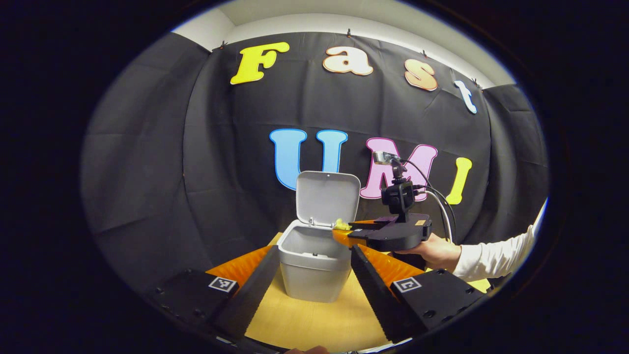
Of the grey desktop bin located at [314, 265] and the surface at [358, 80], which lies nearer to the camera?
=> The grey desktop bin located at [314, 265]
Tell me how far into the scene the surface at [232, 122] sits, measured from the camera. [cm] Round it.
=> 66 centimeters
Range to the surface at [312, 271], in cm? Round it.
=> 35 centimeters
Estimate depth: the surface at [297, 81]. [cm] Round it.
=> 59 centimeters
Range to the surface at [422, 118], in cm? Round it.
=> 55 centimeters
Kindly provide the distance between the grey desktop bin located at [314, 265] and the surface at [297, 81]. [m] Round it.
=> 0.80 meters
